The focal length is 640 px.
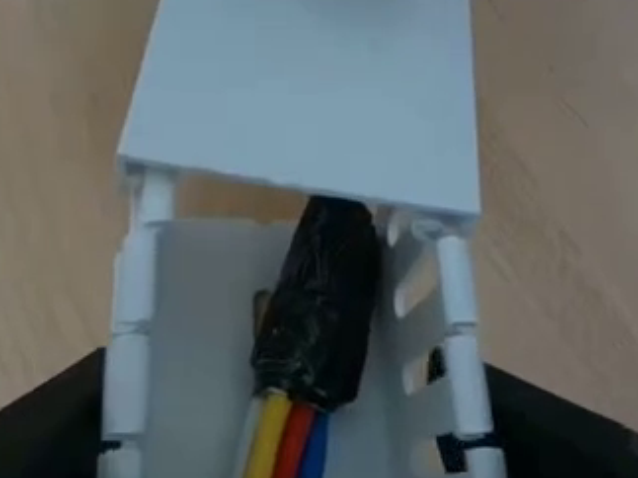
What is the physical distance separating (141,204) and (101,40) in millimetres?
91

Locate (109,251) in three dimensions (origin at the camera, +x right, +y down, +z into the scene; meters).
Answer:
(-0.045, 0.003, 0.132)

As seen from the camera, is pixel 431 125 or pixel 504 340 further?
pixel 504 340

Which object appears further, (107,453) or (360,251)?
(360,251)

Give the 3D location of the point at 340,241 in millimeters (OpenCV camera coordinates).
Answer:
(3, 1, 103)

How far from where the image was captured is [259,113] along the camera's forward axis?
87 mm

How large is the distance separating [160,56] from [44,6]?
89mm

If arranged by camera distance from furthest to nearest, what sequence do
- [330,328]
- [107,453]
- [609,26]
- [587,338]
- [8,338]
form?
[609,26] > [587,338] > [8,338] > [330,328] > [107,453]

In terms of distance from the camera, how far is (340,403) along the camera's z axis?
0.10 m

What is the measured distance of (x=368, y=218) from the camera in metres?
0.11

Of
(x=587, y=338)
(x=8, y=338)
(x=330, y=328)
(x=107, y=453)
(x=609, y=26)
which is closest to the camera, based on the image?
(x=107, y=453)

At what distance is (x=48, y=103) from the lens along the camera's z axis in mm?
144

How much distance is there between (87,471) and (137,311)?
22 mm

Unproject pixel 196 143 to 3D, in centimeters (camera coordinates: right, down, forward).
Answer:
(-1.6, -1.2, 8.3)

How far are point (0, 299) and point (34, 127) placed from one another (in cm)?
4.2

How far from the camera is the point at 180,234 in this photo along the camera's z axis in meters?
0.12

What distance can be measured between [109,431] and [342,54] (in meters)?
0.06

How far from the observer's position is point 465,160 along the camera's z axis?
0.302ft

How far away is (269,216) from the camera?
14.1 centimetres

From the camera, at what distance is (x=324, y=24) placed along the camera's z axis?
9.6cm

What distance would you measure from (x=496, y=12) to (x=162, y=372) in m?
0.13

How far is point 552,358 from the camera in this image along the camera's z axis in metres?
0.14

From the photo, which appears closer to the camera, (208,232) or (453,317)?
(453,317)
